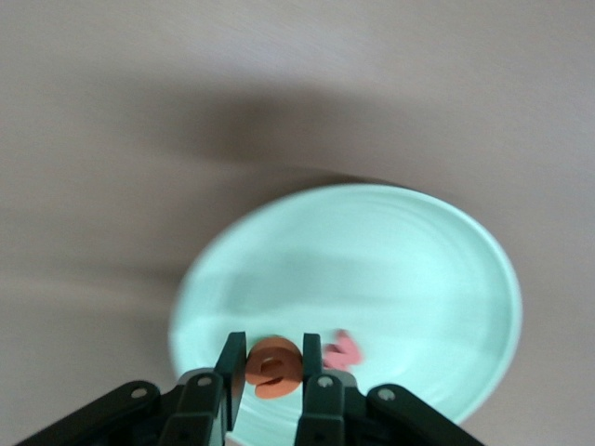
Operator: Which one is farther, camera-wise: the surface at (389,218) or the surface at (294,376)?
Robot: the surface at (389,218)
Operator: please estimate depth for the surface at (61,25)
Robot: Its depth is about 16.3 cm.
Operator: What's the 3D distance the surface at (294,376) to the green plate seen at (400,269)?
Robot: About 9.7 cm, straight-line.
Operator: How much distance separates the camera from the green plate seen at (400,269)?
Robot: That's 21.4 cm.
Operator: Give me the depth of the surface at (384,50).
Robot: The depth is 17.3 cm.
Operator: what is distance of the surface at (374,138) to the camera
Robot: That's 18.9 cm.
